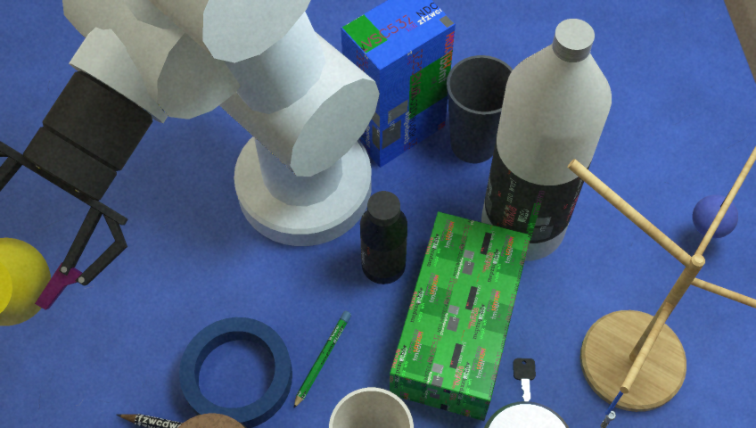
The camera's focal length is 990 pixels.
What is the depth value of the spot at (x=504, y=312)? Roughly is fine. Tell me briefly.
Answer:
Estimated at 91 cm.
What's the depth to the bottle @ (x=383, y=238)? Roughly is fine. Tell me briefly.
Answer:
Looks like 91 cm.
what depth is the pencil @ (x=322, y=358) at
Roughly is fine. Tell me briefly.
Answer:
The camera is 95 cm from the pencil @ (x=322, y=358).
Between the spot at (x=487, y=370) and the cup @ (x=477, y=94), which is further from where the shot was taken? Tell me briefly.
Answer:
The cup @ (x=477, y=94) is deeper.
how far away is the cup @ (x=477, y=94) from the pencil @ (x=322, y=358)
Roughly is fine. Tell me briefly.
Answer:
Best guess: 32 cm.
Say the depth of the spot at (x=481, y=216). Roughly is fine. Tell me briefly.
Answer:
Maybe 103 cm.
